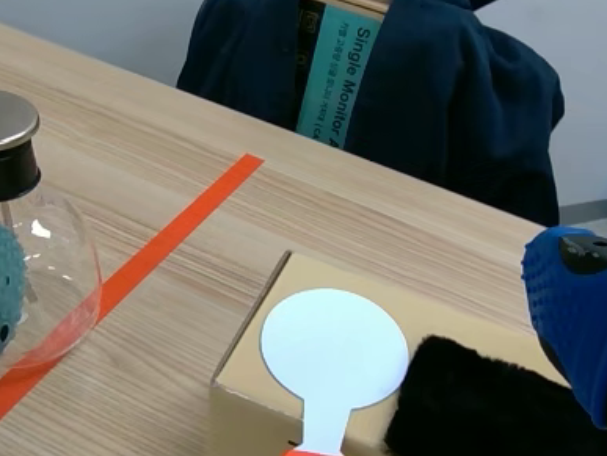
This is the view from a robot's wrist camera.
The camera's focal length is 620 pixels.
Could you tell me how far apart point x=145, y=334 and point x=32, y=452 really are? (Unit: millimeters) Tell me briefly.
That's roughly 98 millimeters.
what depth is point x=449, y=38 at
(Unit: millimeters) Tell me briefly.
It's roughly 597 millimeters from the lens.
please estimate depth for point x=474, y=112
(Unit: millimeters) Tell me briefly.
Around 629 millimeters.
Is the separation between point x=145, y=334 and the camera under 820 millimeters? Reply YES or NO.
YES.
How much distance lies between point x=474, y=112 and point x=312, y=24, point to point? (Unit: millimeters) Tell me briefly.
approx 190 millimeters
